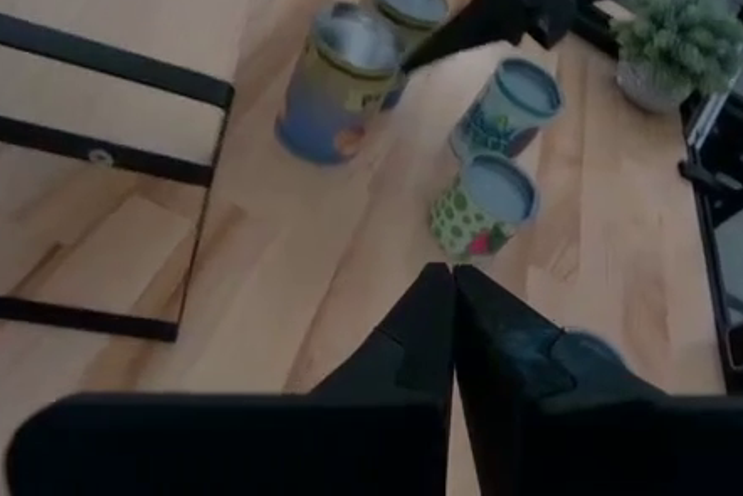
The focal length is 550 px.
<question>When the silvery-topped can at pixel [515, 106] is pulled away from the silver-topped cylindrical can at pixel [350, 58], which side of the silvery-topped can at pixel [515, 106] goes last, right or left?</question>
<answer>left</answer>
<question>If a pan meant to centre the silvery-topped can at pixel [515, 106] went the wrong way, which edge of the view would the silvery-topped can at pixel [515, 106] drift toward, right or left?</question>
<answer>right</answer>
